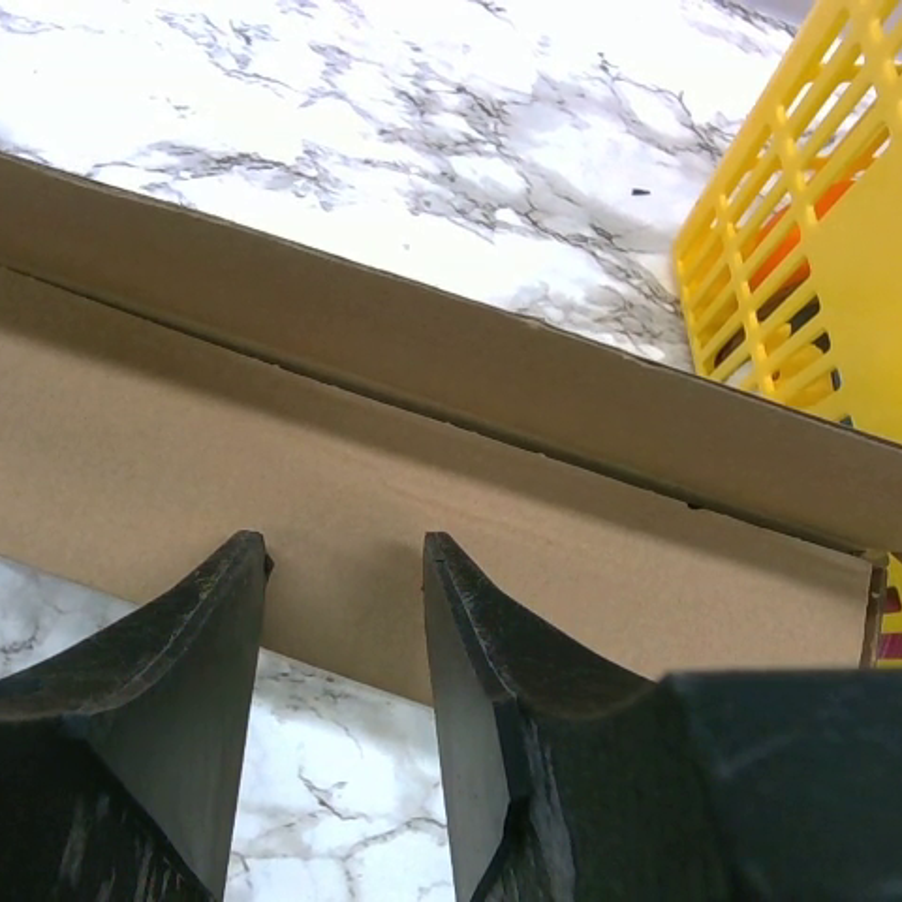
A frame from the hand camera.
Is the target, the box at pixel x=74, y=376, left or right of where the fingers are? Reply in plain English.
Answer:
Relative to my fingers, the box at pixel x=74, y=376 is on my left.
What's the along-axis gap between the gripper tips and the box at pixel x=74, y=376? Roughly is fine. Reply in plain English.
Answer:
For the fingertips to be even with the box at pixel x=74, y=376, the arm must advance 3 centimetres.
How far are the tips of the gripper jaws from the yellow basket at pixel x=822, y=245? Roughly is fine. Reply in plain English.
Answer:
The straight-line distance between the gripper tips and the yellow basket at pixel x=822, y=245 is 22 centimetres.
